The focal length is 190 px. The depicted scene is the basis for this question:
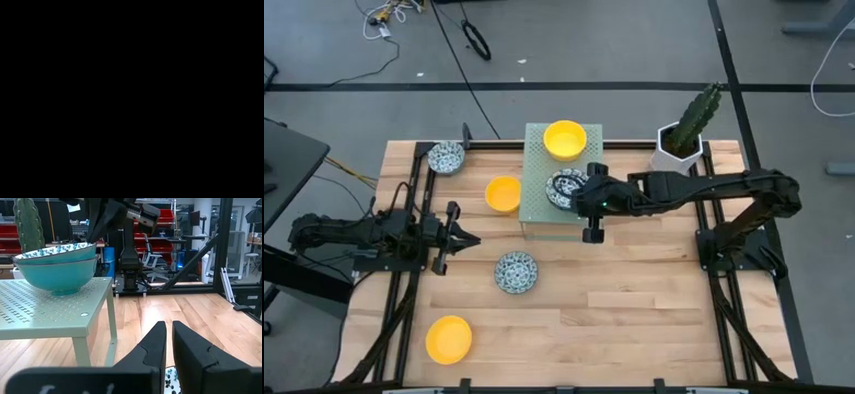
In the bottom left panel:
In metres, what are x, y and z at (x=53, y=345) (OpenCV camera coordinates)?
(-0.176, 0.115, 0.456)

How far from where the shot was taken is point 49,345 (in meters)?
0.460

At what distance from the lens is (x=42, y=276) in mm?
268

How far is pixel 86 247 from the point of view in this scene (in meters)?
0.280

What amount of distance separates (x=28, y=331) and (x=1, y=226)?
448.8 cm

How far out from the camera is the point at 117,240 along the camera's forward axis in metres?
4.487

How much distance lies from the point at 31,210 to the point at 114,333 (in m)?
0.471

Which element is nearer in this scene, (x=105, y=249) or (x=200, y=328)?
(x=200, y=328)

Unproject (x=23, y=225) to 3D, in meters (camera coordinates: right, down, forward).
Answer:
(-0.325, -0.214, 0.615)

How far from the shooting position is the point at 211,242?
2.377 feet

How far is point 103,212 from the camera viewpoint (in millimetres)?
325

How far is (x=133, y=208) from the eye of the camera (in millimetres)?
333

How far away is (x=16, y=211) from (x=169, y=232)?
13.420 ft

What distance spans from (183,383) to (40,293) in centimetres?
30.7

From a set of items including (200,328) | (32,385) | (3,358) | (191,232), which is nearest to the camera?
(32,385)

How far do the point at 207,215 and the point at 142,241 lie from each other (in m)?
1.485

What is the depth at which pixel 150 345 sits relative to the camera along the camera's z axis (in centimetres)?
7.4

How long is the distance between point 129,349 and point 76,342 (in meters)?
0.226

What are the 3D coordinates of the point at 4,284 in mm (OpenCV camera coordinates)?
(-242, -22, 394)

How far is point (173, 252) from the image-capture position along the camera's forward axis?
362.5 cm

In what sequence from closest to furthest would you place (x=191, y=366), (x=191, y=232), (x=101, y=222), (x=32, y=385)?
(x=32, y=385)
(x=191, y=366)
(x=101, y=222)
(x=191, y=232)

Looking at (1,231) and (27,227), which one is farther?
(1,231)

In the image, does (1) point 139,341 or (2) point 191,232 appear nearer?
(1) point 139,341
